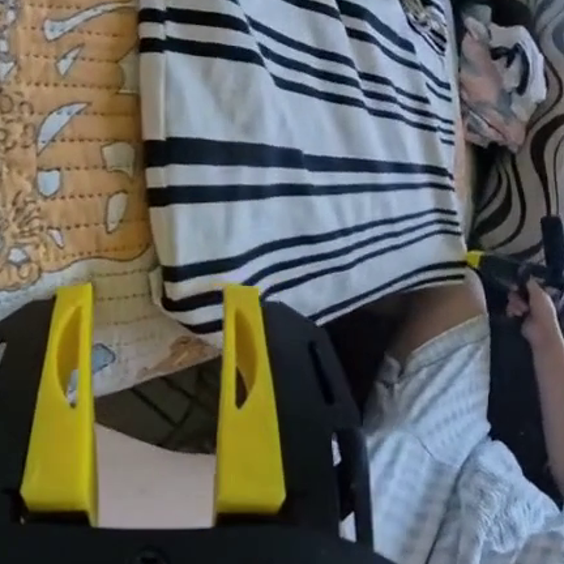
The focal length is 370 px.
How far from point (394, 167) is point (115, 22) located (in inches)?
11.29

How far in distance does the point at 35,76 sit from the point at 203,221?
104 mm

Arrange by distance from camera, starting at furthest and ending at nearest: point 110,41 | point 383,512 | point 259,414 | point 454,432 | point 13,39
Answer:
point 454,432
point 383,512
point 110,41
point 13,39
point 259,414

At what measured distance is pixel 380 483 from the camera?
0.331 m

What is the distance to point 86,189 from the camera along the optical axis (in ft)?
0.465

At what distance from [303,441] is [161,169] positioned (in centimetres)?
13.2

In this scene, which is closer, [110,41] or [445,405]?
[110,41]

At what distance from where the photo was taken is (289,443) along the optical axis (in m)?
0.075

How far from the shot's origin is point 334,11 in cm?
24.9

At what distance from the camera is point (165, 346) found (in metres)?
0.198

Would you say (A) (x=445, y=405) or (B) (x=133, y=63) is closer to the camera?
(B) (x=133, y=63)

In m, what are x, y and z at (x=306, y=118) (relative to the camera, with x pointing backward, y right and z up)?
(-0.243, 0.022, 0.112)

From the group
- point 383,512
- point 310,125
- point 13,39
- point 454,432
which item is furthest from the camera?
point 454,432

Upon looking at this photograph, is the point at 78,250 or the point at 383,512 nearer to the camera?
the point at 78,250

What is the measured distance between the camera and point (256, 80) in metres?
0.185

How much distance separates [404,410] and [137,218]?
420 millimetres

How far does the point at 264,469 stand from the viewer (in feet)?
0.225

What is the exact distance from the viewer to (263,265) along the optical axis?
220mm

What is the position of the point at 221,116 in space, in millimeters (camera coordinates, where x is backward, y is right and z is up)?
(-177, -28, 86)

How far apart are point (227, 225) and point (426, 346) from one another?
18.24 inches

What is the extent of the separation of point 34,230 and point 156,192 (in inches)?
2.30

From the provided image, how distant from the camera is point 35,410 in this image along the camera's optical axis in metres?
0.064

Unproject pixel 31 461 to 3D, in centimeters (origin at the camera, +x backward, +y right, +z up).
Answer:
(-5.5, -4.6, -3.7)
